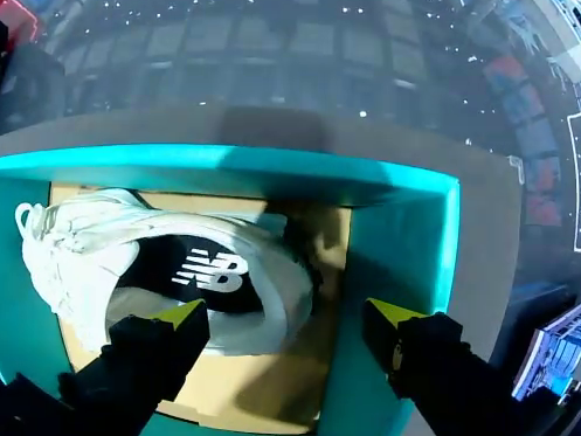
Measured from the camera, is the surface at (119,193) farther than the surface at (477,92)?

no

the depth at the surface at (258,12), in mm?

215mm

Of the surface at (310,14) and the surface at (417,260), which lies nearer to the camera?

the surface at (417,260)

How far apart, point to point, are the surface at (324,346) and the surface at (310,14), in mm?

367mm

